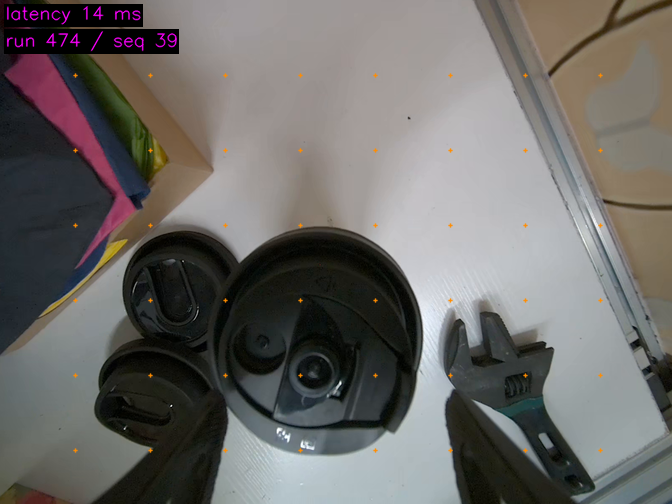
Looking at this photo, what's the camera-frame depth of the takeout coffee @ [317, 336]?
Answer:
Around 10 cm
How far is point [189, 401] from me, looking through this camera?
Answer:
Around 20 cm
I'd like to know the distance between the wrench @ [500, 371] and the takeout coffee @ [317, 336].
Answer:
Around 19 cm
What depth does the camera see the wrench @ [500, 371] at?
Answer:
Around 23 cm
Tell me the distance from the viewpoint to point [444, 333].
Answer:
Around 24 cm
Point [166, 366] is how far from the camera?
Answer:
Around 20 cm
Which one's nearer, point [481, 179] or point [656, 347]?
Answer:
Point [481, 179]
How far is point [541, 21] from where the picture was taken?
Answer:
Around 24 cm
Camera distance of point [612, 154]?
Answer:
Around 24 cm
